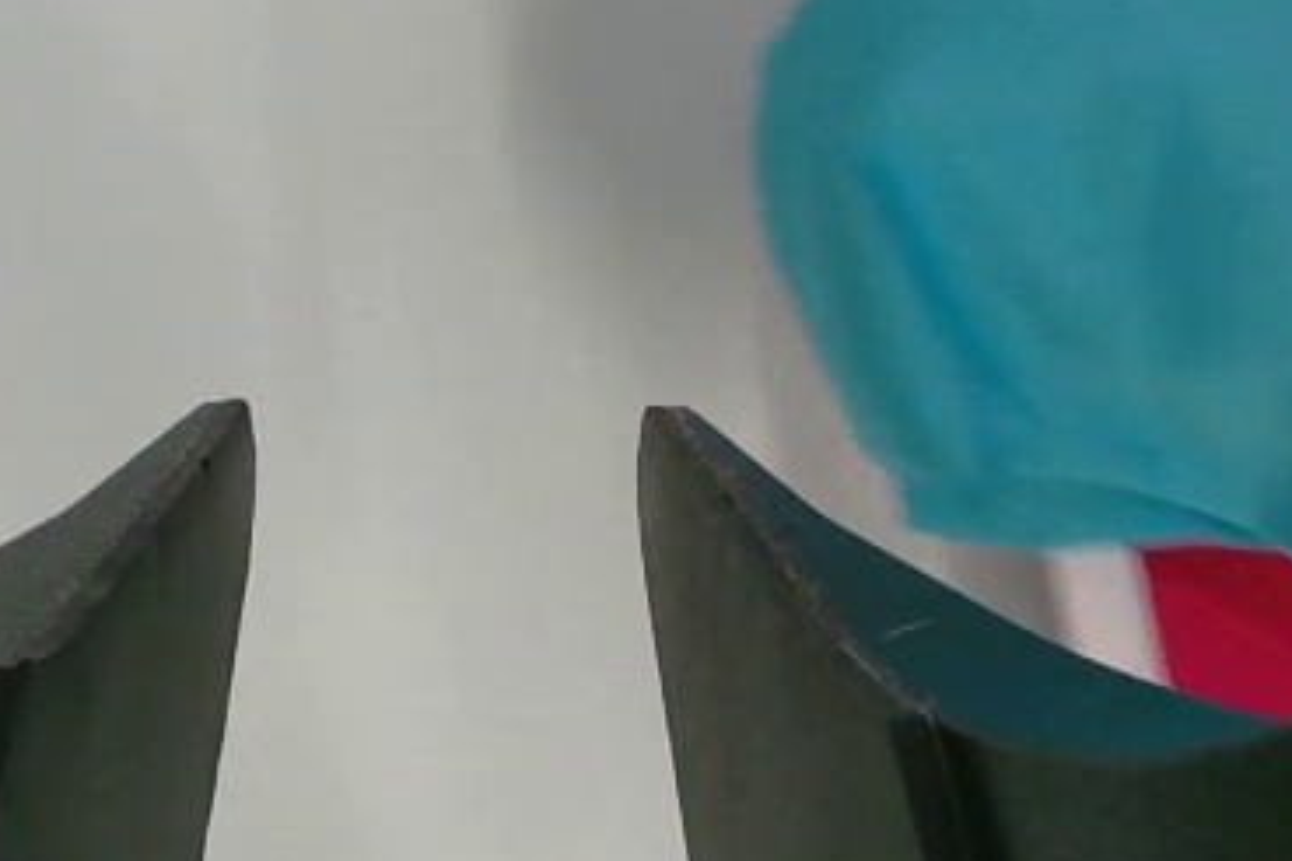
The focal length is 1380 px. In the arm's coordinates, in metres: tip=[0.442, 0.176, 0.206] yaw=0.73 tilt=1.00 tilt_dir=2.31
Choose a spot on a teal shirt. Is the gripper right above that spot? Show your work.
Teal shirt: at (1174, 57)
Where the gripper would land: (460, 428)
Gap right in the image: about 0.105 m
Gap up in the image: about 0.053 m
Image right, in the arm's axes = (cos(yaw), sin(yaw)) = (cos(0.73), sin(0.73)) = (0.745, 0.667)
Image up, in the arm's axes = (-sin(yaw), cos(yaw)) = (-0.667, 0.745)
Move = gap right * image right + gap up * image up = 0.105 * (0.745, 0.667) + 0.053 * (-0.667, 0.745) = (0.043, 0.110) m
Target = tip + move = (0.442, 0.176) + (0.043, 0.110) = (0.485, 0.286) m
Distance to move = sqrt(0.043^2 + 0.110^2) = 0.118 m
Lined up (within 0.02 m)? 0.118 >= 0.02, so no
